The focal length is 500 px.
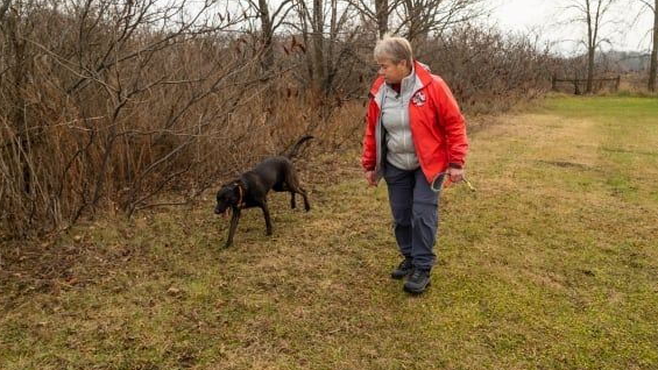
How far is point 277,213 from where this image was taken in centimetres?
530

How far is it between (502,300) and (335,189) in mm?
3217

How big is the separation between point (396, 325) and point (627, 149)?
26.7 feet

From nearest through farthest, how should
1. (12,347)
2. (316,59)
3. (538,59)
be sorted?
(12,347) → (316,59) → (538,59)

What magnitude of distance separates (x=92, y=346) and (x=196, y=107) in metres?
3.43

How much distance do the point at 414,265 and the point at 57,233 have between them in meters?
3.03

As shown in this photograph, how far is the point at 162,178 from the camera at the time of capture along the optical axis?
5763 millimetres

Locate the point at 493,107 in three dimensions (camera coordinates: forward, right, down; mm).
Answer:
(15973, 5296, -2498)

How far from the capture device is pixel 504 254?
4129 millimetres

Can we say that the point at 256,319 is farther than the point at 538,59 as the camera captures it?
No

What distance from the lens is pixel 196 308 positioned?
10.7 feet

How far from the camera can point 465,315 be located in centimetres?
314

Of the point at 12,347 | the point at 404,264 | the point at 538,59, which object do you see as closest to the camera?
the point at 12,347

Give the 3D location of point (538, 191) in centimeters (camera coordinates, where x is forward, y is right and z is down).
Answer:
(611, 258, 8)

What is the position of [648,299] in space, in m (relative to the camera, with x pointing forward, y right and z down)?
(3.34, 2.14, 0.77)

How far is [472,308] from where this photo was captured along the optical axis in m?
3.23

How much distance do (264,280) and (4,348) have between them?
163 centimetres

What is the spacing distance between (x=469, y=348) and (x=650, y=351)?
3.22 ft

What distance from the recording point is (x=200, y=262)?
13.2ft

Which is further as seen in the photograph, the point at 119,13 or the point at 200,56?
the point at 200,56

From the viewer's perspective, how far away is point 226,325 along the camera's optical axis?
3.07m

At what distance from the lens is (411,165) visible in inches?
126
